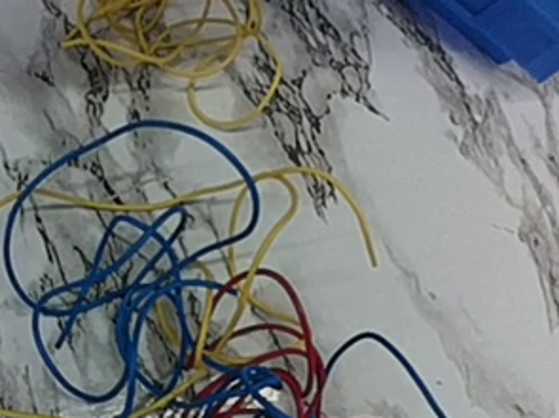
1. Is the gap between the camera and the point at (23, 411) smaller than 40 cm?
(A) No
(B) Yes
(B)
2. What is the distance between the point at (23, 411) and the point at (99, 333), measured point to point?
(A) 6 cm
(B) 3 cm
(B)
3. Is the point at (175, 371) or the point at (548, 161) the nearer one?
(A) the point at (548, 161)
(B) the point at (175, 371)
(B)
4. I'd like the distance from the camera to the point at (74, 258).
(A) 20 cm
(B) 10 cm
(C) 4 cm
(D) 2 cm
(A)
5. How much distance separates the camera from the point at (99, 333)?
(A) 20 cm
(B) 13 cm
(A)
